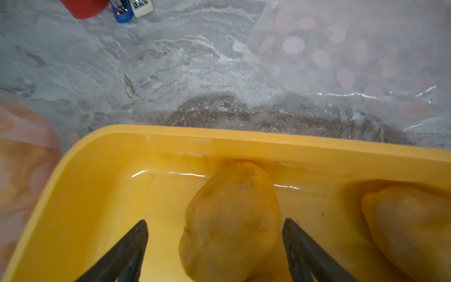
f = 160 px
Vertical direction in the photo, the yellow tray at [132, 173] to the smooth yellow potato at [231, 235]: down.
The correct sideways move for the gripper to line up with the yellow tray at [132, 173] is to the left.
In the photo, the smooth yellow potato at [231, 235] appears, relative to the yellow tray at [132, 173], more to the right.
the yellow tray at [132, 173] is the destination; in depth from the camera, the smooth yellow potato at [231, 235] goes farther
